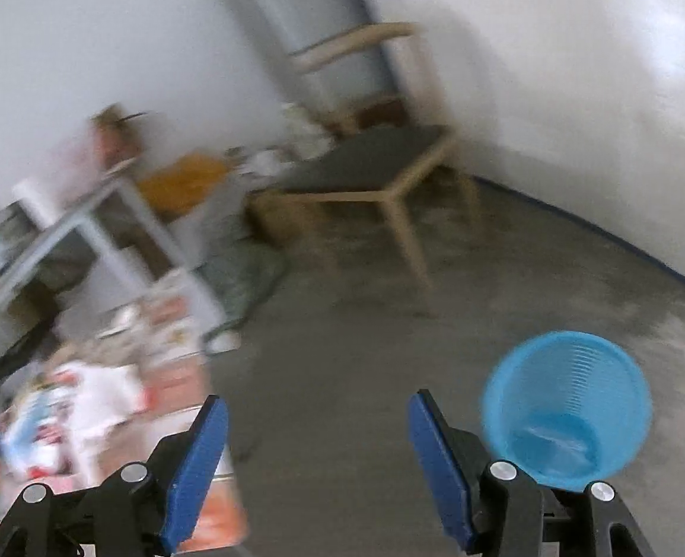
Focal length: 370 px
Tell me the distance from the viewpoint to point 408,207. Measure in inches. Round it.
57 in

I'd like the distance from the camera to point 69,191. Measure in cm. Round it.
85 cm

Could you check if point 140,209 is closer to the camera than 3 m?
yes

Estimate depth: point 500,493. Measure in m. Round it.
0.07 m

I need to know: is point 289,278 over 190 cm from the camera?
no

